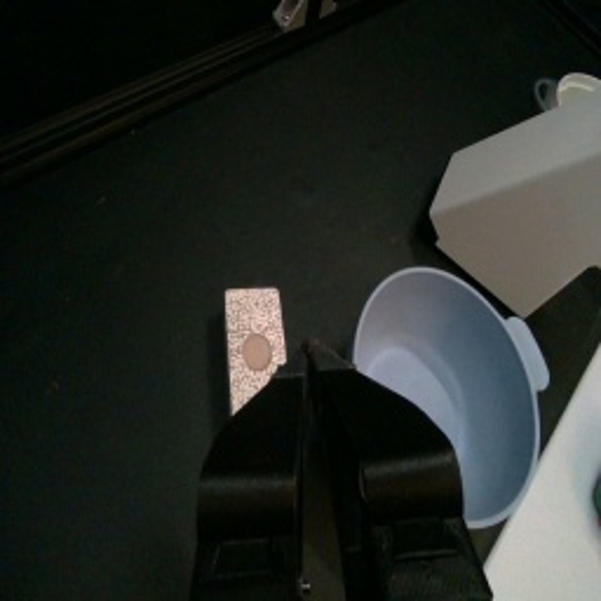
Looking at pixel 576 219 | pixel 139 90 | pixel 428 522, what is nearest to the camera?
pixel 428 522

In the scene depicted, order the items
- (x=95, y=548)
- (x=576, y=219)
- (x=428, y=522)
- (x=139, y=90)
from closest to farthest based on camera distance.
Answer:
1. (x=428, y=522)
2. (x=95, y=548)
3. (x=576, y=219)
4. (x=139, y=90)

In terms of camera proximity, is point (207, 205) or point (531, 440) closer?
point (531, 440)

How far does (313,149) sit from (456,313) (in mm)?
157

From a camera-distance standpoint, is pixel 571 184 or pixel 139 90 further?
pixel 139 90

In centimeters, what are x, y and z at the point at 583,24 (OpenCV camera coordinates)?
(37.2, -27.6, 48.3)

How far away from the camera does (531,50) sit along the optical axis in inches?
17.59

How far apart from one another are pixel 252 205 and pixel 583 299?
0.978 ft

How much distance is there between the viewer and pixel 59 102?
258mm

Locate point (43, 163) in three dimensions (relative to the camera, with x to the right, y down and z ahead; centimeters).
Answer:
(-17.9, -7.3, 25.2)

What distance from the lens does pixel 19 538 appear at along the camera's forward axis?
183mm

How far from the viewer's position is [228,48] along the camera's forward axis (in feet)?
1.037

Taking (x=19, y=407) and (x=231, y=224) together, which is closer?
(x=19, y=407)

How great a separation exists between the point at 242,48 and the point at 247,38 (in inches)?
0.39

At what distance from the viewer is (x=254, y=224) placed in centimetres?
27.4

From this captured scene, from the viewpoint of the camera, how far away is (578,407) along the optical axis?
0.283 m

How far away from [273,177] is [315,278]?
0.074m

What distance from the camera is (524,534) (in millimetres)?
237

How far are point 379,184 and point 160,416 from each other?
219 mm

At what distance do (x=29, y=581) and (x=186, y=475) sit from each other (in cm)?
7.9

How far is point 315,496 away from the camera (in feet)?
0.716

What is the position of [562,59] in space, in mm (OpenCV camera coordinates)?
(325, -228, 455)

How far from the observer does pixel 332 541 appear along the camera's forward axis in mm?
212
